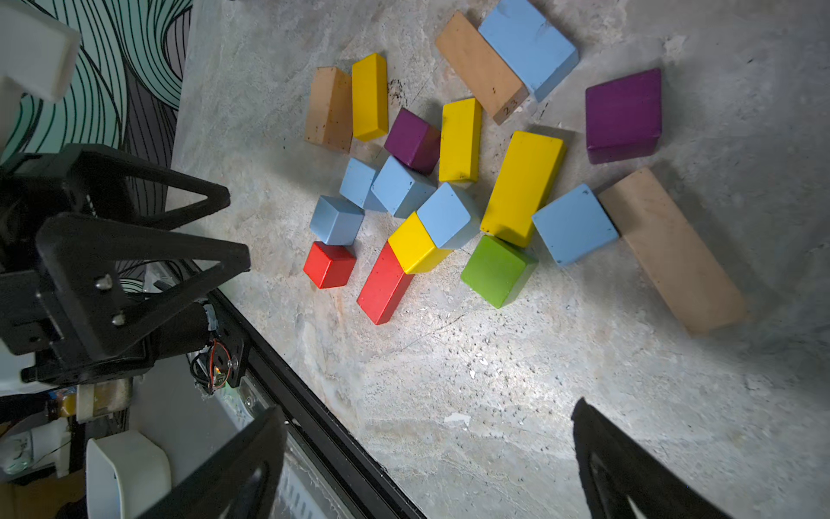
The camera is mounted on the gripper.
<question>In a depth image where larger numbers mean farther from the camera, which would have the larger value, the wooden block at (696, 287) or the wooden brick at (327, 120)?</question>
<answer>the wooden brick</answer>
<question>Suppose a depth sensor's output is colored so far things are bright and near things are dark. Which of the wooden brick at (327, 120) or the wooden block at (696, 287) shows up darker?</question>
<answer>the wooden block</answer>
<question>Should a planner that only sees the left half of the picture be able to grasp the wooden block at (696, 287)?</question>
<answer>no</answer>
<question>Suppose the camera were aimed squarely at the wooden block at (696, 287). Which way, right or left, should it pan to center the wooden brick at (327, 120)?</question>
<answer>left</answer>
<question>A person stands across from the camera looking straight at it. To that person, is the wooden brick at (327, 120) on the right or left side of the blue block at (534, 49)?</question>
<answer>right</answer>
